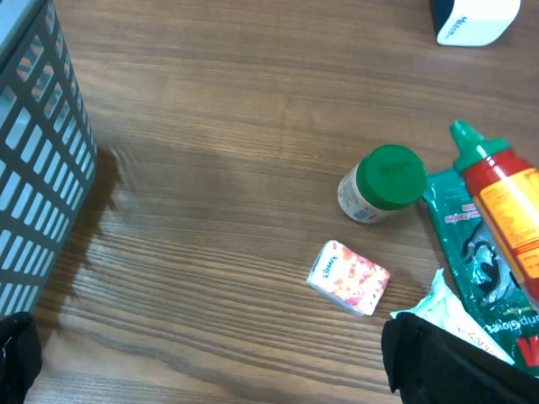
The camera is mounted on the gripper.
A rangefinder aimed at the glossy red bottle at <526, 208> accidentally measured the jar instead. Is the resulting reading for the glossy red bottle at <526, 208> too low or too high?
Answer: too high
Using a heat-style depth colormap where near is light and far is dark, would the jar or the glossy red bottle at <526, 208> be the darker patch? Answer the jar or the glossy red bottle at <526, 208>.
Answer: the jar
If the image were cropped to keep only x >= width / 2, would the jar be cut out?
Answer: no
If I crop the image to keep only what lies right of the gripper, will the jar still be in the crop?
Answer: yes
If this photo were printed as a transparency, would the glossy red bottle at <526, 208> appear on the left or right when viewed face-down?
Answer: left
